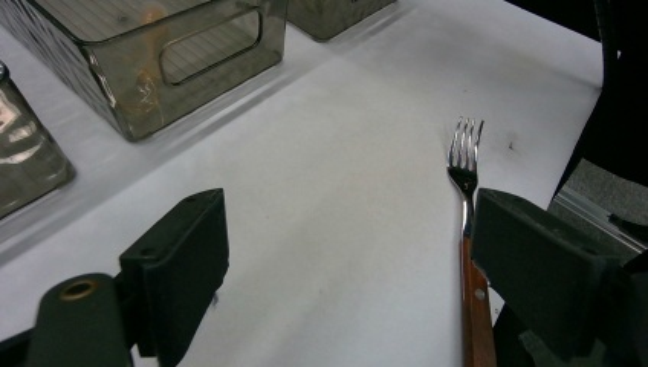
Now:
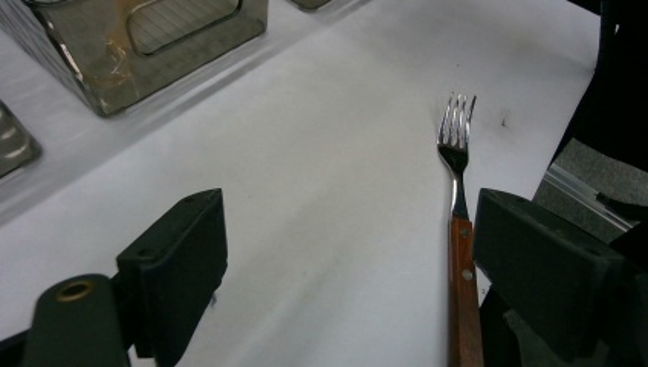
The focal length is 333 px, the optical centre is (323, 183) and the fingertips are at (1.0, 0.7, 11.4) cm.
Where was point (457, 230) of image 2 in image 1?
[468, 250]
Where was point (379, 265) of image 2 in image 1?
[393, 283]
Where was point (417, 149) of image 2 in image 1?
[428, 171]
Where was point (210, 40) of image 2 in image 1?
[231, 70]
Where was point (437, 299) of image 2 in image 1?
[450, 318]
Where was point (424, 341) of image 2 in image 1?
[439, 360]
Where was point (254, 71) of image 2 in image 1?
[271, 97]
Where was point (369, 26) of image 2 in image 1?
[379, 55]
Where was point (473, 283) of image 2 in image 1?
[485, 303]
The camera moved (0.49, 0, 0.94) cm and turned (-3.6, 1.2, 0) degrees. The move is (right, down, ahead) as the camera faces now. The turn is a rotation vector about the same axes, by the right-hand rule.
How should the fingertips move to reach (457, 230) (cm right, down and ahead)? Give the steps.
Same point in image 1: (468, 250)
Lens distortion: small
Without the rotation = (468, 250) rotated by (3.6, -1.2, 0) degrees = (458, 228)
Shift in y = 228 - 230 = -2 px, too small to triangulate
Depth ≈ 20.4 cm
Right of the camera = (x - centre x) * depth / focal length = (457 - 323) * 20.4 / 333 = 8.2 cm
Down from the camera = (y - centre y) * depth / focal length = (230 - 183) * 20.4 / 333 = 2.9 cm
Offset = (right, down, depth) - fingertips = (8.2, 2.9, 20.4) - (1.0, 0.7, 11.4) = (7.2, 2.2, 9.0) cm
Between the fingers? no
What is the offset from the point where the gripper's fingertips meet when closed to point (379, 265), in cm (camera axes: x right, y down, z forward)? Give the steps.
Same point in image 1: (393, 283)
Lens distortion: small
Without the rotation = (393, 283) rotated by (3.6, -1.2, 0) degrees = (385, 260)
Shift in x = 385 - 379 = 6 px, too small to triangulate
Depth ≈ 19.4 cm
Right of the camera = (x - centre x) * depth / focal length = (379 - 323) * 19.4 / 333 = 3.3 cm
Down from the camera = (y - centre y) * depth / focal length = (265 - 183) * 19.4 / 333 = 4.8 cm
Offset = (right, down, depth) - fingertips = (3.3, 4.8, 19.4) - (1.0, 0.7, 11.4) = (2.3, 4.1, 8.0) cm
Between the fingers? no
